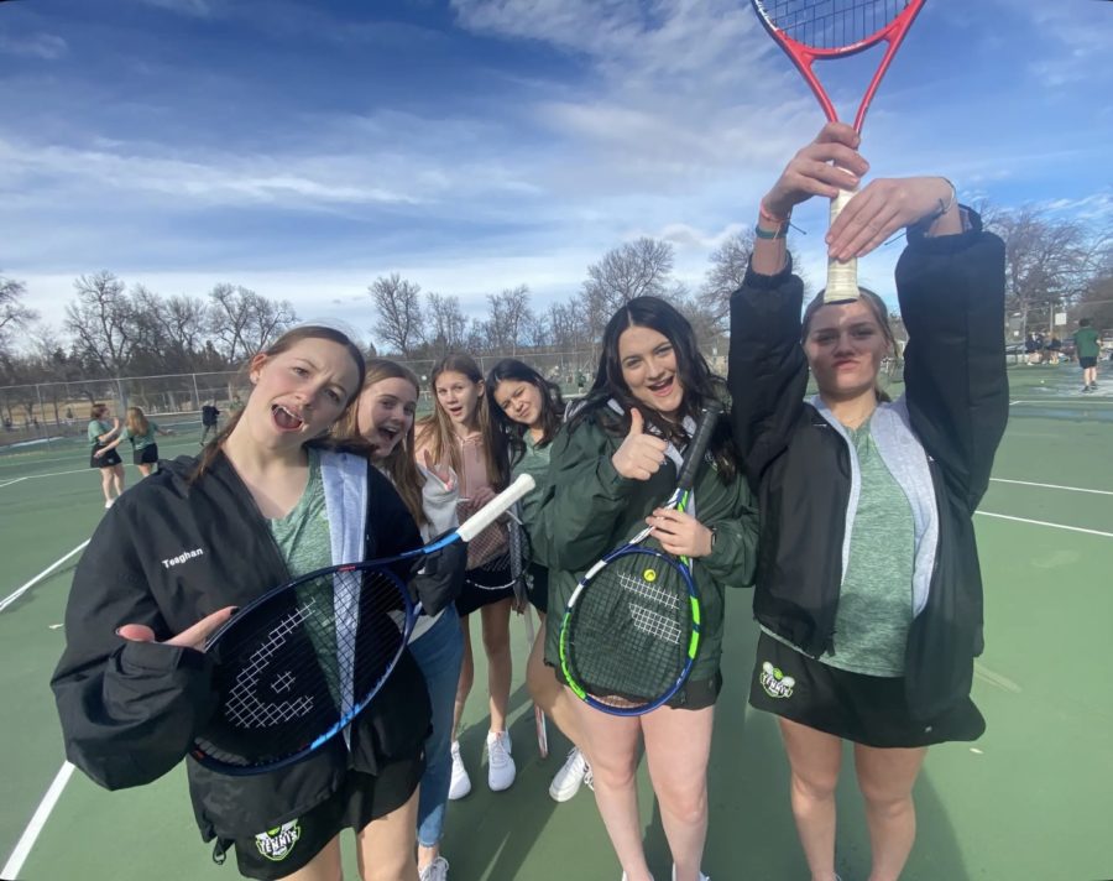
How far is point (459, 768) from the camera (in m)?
2.826
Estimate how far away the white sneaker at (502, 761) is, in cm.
289.6
